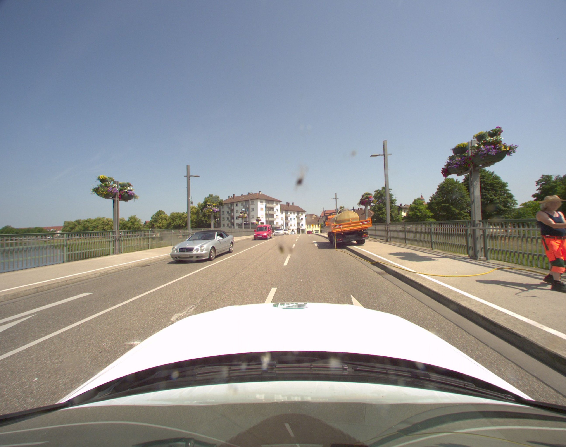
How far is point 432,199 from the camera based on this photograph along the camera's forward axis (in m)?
60.3

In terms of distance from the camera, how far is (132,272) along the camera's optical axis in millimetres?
7632

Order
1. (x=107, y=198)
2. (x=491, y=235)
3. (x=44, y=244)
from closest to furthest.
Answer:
(x=491, y=235), (x=44, y=244), (x=107, y=198)

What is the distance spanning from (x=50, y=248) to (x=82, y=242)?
4.15 ft

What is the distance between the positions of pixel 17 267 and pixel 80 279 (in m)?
3.28

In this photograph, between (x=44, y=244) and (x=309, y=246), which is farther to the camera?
(x=309, y=246)

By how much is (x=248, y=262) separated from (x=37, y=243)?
8.11m

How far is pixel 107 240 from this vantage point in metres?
11.1

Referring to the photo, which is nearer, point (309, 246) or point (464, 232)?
point (464, 232)

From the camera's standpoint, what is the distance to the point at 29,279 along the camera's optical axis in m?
6.24

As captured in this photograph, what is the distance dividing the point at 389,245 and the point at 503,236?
5835 mm

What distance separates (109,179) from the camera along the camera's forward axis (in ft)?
36.3

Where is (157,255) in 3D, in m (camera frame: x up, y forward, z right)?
(-1.72, 11.12, -6.79)

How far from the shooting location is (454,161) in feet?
25.1

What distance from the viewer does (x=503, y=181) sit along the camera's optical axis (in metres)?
53.7

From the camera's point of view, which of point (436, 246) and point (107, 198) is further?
point (107, 198)

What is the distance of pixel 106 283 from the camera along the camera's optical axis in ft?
19.9

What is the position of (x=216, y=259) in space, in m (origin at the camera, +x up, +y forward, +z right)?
(-1.69, 9.70, -3.24)

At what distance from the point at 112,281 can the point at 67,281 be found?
3.86 ft

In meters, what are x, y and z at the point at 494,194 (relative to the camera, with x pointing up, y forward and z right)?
(6.94, 53.22, 52.08)

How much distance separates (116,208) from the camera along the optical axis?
1164 centimetres

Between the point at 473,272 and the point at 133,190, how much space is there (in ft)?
51.2

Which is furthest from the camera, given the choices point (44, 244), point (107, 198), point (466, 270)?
point (107, 198)
